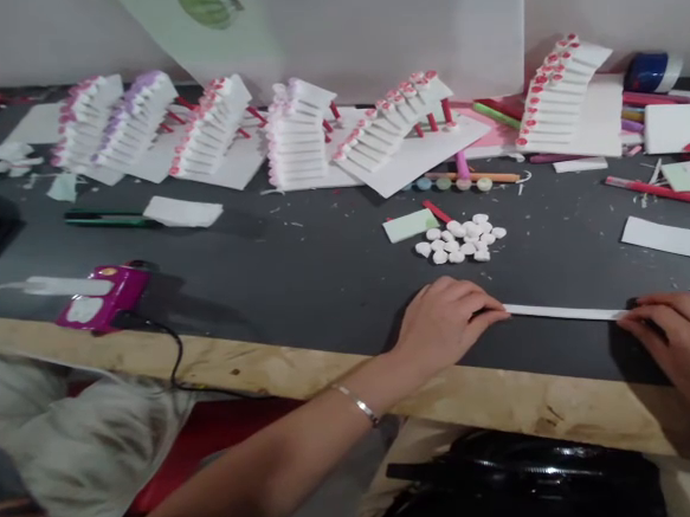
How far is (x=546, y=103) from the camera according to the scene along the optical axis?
0.397m

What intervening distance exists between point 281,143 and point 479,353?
432mm

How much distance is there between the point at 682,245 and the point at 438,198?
0.945 ft

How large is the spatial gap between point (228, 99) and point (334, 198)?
0.232 metres

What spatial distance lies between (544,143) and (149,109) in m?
0.577

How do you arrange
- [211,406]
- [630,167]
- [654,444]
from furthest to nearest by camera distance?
1. [211,406]
2. [630,167]
3. [654,444]

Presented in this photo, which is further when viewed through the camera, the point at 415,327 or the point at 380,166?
the point at 380,166

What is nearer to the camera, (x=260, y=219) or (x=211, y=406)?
(x=260, y=219)

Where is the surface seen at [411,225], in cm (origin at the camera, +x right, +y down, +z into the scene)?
(8.2, -5.4, 45.0)

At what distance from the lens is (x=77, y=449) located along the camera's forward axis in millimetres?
683

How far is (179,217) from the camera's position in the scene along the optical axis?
549mm

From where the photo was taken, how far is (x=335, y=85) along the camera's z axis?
536mm

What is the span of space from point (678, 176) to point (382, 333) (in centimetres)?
42.0

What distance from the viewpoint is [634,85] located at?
1.288ft

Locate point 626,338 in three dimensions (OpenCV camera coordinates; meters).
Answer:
(0.271, 0.107, 0.312)

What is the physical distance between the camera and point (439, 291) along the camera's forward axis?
0.367 m

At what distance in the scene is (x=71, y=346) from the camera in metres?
0.573

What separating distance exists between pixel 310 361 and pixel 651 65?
63.3 centimetres

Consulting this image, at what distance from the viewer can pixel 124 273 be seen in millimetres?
551

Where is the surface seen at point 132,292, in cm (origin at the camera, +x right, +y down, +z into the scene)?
(-24.9, 5.3, 55.5)

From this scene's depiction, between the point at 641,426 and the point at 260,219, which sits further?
the point at 260,219

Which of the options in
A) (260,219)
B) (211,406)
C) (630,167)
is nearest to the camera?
(630,167)

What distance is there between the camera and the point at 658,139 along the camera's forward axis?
36.8 centimetres
